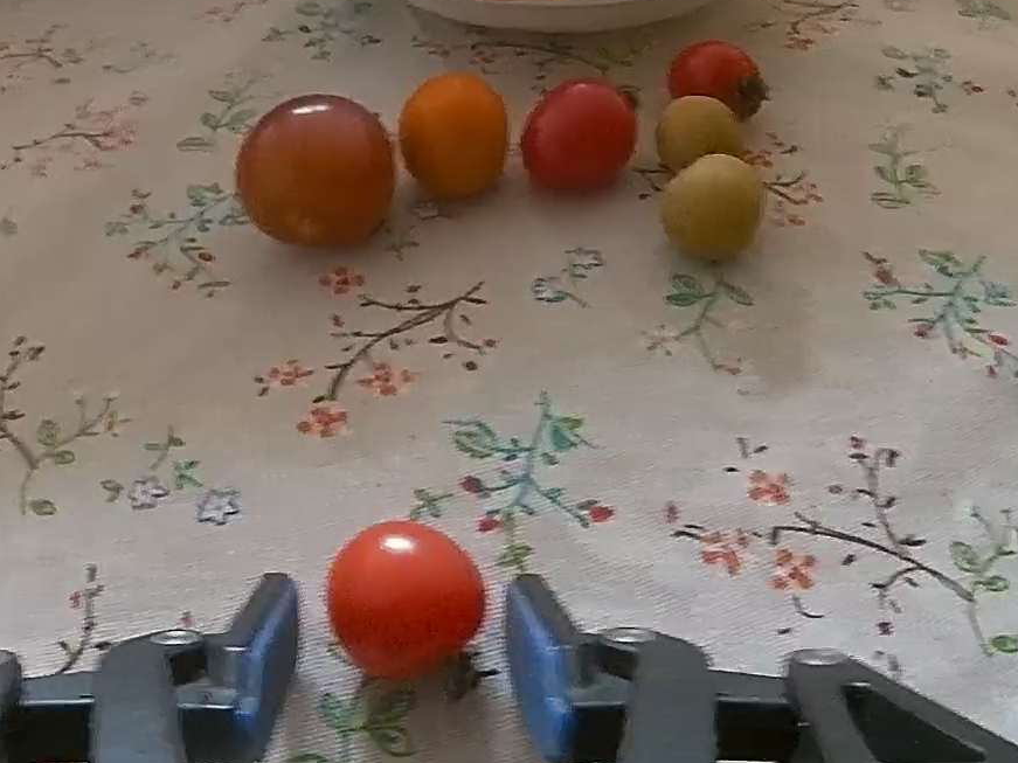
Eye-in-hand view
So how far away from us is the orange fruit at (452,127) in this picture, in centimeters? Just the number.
22.7
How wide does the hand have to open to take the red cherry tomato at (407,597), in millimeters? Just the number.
26
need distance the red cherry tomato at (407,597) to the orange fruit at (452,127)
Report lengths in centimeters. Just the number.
13.8
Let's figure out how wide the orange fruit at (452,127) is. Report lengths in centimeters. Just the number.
3.0
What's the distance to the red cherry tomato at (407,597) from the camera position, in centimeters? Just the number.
13.9
